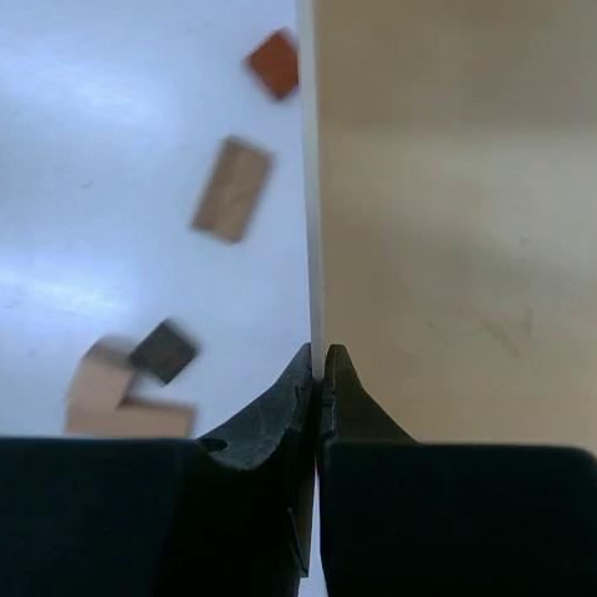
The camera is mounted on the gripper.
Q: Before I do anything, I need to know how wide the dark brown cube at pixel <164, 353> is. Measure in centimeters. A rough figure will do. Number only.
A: 3
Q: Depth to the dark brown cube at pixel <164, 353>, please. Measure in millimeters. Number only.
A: 321
